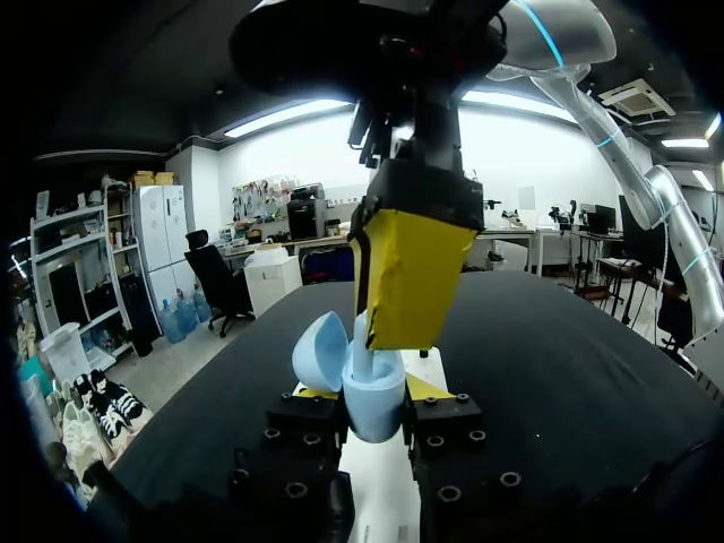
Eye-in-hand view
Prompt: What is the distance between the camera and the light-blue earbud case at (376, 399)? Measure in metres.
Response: 0.083m, roughly.

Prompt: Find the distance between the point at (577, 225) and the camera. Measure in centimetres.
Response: Estimated at 212.1cm.

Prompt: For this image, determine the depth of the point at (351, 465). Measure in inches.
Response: The camera is 5.5in from the point at (351, 465).

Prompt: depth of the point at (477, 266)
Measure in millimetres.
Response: The camera is 2949mm from the point at (477, 266).

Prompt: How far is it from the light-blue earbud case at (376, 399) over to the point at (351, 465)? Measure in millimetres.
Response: They're about 109mm apart.

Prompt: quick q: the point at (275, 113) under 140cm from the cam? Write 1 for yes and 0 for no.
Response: 0

